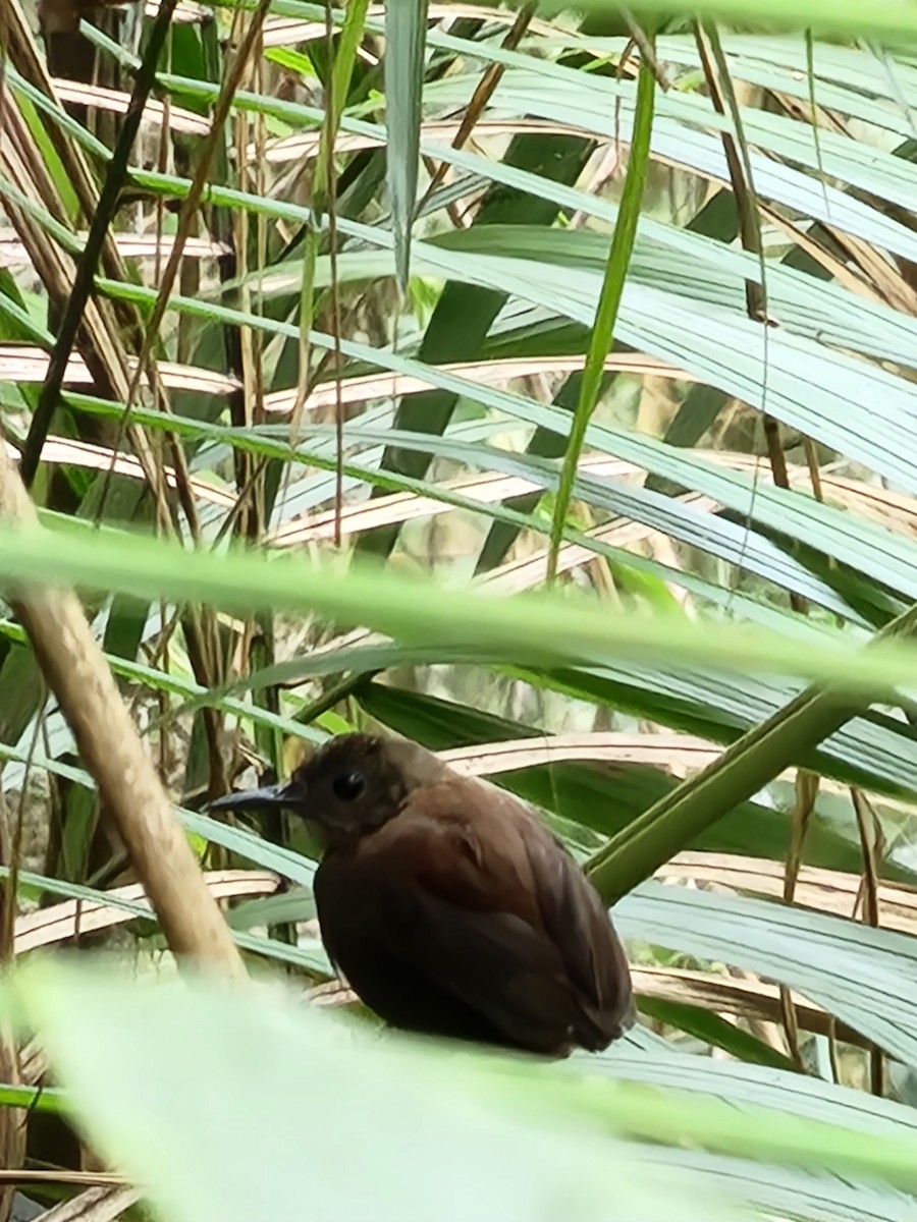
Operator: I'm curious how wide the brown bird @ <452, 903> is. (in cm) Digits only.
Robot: 5.7
